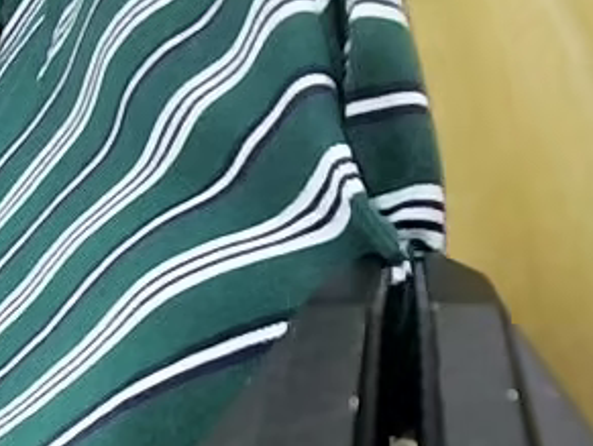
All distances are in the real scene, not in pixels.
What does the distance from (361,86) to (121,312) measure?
0.080 metres

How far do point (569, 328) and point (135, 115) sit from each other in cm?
12.7

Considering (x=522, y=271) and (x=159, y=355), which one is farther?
(x=159, y=355)

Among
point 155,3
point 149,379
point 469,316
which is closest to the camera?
point 469,316

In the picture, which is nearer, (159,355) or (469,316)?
(469,316)

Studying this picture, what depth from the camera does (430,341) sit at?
0.228 feet

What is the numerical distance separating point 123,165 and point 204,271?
55 millimetres

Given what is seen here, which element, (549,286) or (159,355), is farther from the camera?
(159,355)

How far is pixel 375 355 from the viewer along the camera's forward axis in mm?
70

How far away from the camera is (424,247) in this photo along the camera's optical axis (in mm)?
106

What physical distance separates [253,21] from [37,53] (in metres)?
0.121

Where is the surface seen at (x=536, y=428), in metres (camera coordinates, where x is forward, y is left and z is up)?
(0.059, -0.024, -0.020)

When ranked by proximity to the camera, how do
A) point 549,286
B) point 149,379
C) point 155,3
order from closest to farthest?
point 549,286 < point 149,379 < point 155,3

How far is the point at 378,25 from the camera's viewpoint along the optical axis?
5.04 inches

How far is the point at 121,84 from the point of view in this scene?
185 millimetres

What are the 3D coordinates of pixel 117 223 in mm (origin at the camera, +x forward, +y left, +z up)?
(169, 46, 0)

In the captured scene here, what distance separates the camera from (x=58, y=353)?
0.171 metres

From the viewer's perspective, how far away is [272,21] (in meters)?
0.148

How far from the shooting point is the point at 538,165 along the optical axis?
0.106 m

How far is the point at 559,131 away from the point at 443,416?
6.6 centimetres

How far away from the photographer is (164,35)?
0.582 feet

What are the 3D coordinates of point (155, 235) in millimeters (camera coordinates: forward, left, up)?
(155, 33, -3)

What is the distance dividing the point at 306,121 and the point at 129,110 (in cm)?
6.9
